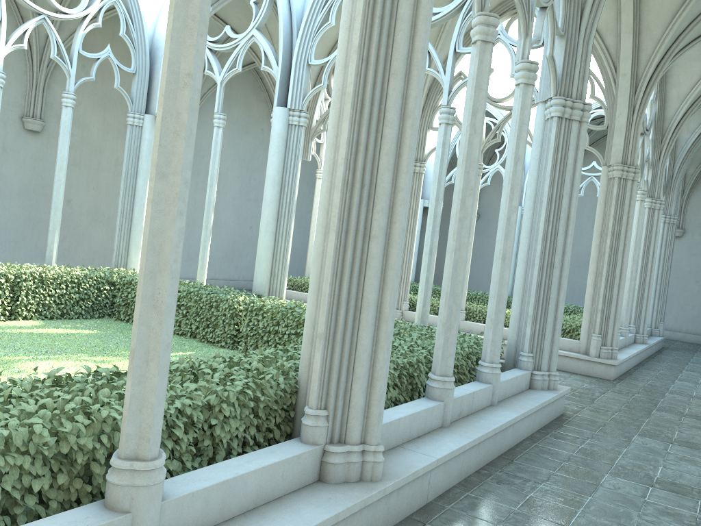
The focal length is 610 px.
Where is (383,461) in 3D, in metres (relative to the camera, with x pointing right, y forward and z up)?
(0.21, 3.97, -1.30)

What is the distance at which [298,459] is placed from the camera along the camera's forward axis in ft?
11.9

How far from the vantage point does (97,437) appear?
3.14 metres

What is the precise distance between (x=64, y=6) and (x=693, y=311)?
22099 millimetres

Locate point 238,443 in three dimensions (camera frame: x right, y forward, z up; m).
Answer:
(-0.72, 3.89, -1.16)

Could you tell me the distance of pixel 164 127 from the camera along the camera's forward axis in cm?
263

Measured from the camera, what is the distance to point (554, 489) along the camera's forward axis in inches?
206

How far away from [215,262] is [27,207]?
6.61 meters

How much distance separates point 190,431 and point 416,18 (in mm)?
2903

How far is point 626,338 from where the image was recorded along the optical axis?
14258 mm

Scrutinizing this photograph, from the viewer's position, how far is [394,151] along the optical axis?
154 inches

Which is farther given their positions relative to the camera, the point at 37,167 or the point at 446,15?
the point at 37,167

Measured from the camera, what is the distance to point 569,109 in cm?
766

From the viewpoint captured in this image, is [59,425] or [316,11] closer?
[59,425]

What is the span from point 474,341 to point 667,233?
13.8 m

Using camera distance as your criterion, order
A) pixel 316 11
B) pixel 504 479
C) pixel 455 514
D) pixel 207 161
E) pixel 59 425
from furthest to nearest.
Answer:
pixel 207 161 > pixel 316 11 > pixel 504 479 > pixel 455 514 > pixel 59 425

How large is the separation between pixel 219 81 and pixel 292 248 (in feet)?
42.2

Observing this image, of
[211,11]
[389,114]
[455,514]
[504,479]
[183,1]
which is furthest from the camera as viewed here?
[211,11]

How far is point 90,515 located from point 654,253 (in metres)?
15.8

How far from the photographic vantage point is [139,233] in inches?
486

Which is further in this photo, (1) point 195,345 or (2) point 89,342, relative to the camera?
(1) point 195,345

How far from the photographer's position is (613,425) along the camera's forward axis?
7799 millimetres

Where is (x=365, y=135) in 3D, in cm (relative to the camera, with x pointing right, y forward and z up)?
(9, 384, 81)
